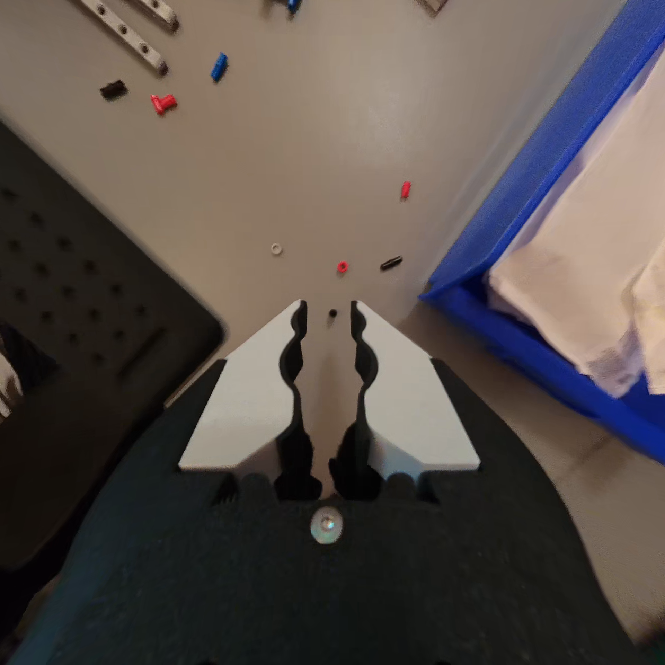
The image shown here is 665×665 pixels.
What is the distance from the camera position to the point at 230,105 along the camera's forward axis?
19.4cm

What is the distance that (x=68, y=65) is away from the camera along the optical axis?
0.614 ft

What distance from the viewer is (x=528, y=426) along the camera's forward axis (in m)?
0.233

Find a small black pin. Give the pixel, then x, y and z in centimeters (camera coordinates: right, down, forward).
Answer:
(332, 313), at (0.0, -1.4, 21.0)

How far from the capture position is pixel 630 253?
0.164 metres

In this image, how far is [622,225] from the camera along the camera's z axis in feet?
0.506

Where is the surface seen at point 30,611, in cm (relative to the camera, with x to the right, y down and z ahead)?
(-40.6, 37.5, 37.5)

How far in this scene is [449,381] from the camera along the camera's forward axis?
86 mm

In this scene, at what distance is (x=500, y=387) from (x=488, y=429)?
186mm

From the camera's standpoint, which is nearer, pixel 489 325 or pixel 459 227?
pixel 489 325

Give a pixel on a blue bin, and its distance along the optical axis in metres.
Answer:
(532,187), 0.118 metres

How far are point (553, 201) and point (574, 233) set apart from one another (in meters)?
0.023

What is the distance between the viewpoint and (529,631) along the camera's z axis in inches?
1.52

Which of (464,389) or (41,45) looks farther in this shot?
(41,45)

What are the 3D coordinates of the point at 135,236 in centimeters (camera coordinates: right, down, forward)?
(-14.4, -7.1, 20.5)

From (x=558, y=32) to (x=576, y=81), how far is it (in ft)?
0.156

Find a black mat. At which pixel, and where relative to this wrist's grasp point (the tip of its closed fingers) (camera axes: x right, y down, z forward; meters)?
(72, 306), offset (-0.178, -0.003, 0.039)

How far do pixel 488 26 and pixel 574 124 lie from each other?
5.41 inches

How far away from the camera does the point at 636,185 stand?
0.483ft

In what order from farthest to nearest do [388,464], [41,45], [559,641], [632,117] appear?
[41,45], [632,117], [388,464], [559,641]
